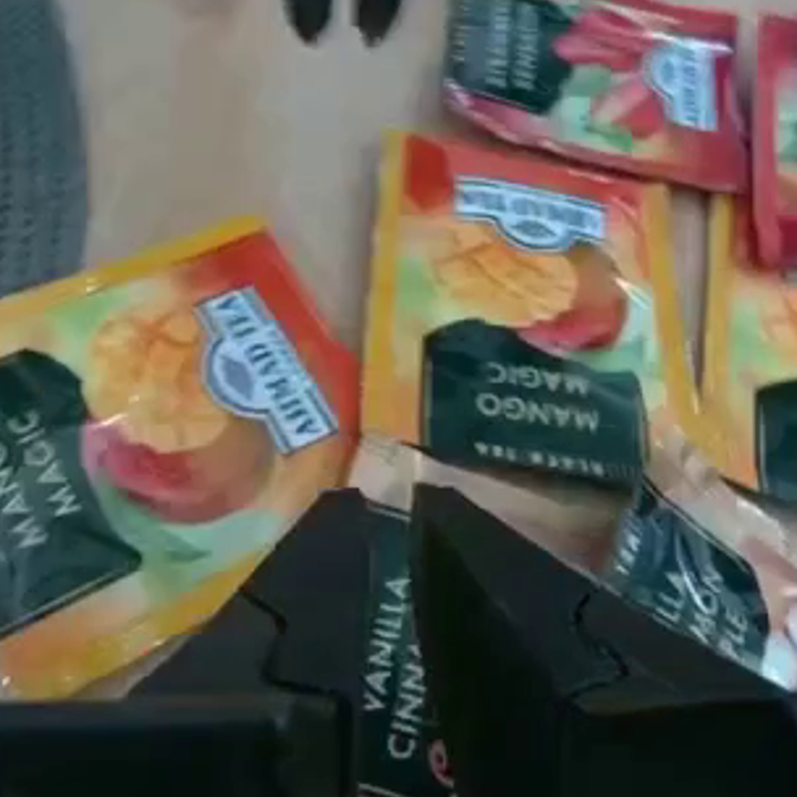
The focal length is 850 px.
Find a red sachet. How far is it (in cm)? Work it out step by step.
Location: (591, 66)
Edge pixels: (449, 31), (738, 110)
Size in the image = √((738 - 449)² + (110 - 31)²) = 300 px
Actual size ≈ 7.1 cm
Depth = focal length · actual size / size in the image = 850 · 7.1 / 300 = 20.1 cm
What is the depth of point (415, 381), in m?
0.155
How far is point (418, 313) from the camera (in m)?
0.162
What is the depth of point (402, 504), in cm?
14.1
